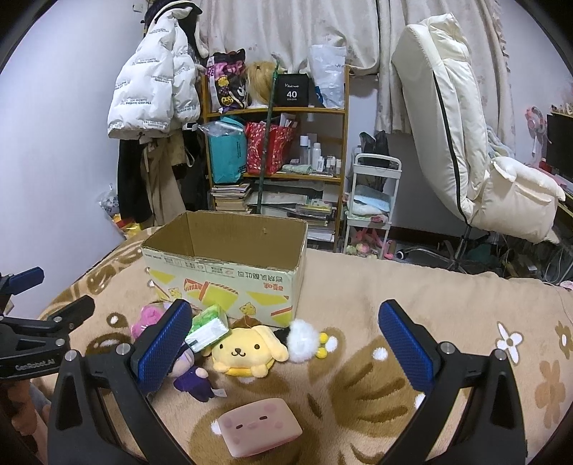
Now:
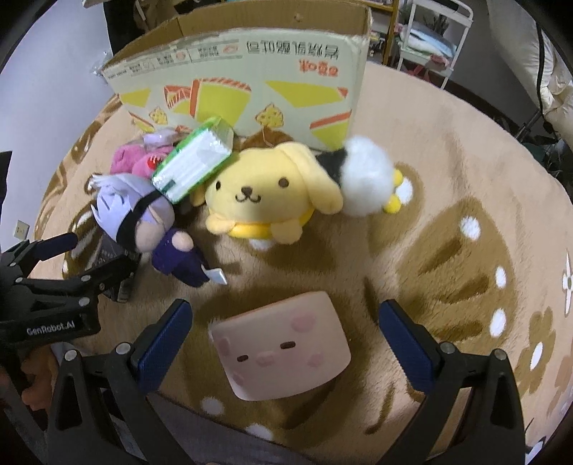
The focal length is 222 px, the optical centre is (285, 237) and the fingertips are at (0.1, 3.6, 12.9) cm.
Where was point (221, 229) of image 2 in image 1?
[222, 369]
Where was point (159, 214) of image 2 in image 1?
[189, 357]
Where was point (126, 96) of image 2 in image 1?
[155, 272]
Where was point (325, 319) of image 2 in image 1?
[282, 408]
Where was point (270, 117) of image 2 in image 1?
[248, 309]
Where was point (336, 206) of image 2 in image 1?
[285, 357]
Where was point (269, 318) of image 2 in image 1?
[251, 407]
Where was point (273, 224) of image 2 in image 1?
[252, 367]
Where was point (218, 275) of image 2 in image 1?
[221, 391]
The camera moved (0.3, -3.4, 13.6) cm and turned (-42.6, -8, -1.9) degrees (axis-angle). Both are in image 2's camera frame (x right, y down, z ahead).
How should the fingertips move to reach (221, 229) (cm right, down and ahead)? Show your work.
In image 1: (222, 369)
Lens distortion: too large to triangulate
Depth ≈ 15.2 cm
Right of the camera ≈ -4.6 cm
Down from the camera ≈ -0.6 cm
From the fingertips = (right, down, depth) - fingertips = (-4.6, -0.6, 15.2) - (0.1, 3.6, 12.9) = (-4.7, -4.2, 2.3) cm
Between the fingers? no
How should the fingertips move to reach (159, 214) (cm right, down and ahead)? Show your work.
In image 1: (189, 357)
Lens distortion: too large to triangulate
Depth ≈ 12.4 cm
Right of the camera ≈ -8.1 cm
Down from the camera ≈ -1.4 cm
From the fingertips = (right, down, depth) - fingertips = (-8.1, -1.4, 12.4) - (0.1, 3.6, 12.9) = (-8.2, -5.0, -0.5) cm
Between the fingers? no
